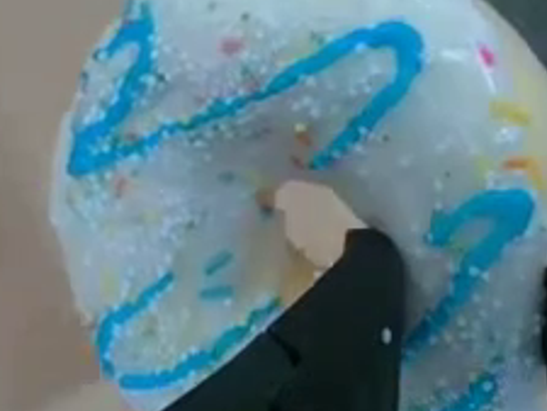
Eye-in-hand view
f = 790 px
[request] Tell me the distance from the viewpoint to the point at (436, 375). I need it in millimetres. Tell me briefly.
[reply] The z-distance from the camera to the point at (436, 375) is 101 millimetres.
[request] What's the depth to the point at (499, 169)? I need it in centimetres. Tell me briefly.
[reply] The depth of the point at (499, 169) is 9.0 centimetres.
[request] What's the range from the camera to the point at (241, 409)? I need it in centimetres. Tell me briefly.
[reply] Looking through the camera, the point at (241, 409) is about 6.4 centimetres away.
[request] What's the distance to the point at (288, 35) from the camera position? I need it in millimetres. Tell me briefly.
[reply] Measured from the camera, the point at (288, 35) is 95 millimetres away.
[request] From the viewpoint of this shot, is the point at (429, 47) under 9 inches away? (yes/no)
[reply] Yes.
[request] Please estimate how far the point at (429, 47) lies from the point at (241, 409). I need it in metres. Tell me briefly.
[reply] The point at (241, 409) lies at a distance from the point at (429, 47) of about 0.048 metres.
